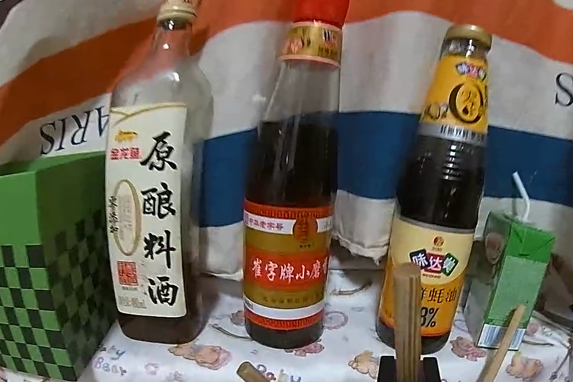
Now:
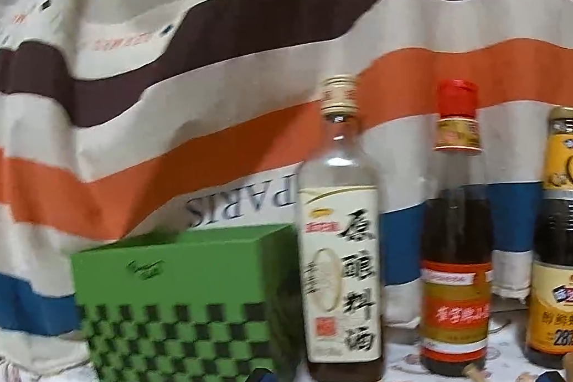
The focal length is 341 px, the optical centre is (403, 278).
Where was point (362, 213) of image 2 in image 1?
[166, 138]
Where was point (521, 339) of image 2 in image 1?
[376, 308]
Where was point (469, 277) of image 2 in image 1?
[289, 225]
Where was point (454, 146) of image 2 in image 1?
[299, 57]
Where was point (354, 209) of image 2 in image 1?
[158, 132]
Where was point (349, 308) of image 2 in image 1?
[148, 252]
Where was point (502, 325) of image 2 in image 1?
[360, 286]
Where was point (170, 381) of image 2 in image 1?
out of view
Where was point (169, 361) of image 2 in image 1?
out of view
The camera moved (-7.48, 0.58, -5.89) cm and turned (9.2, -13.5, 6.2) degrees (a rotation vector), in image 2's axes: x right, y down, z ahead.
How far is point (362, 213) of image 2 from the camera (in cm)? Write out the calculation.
Same point in image 1: (166, 138)
Lens distortion: too large to triangulate
Depth ~ 25.0 cm
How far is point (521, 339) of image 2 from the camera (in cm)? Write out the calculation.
Same point in image 1: (376, 308)
Lens distortion: too large to triangulate
Depth ~ 37.0 cm
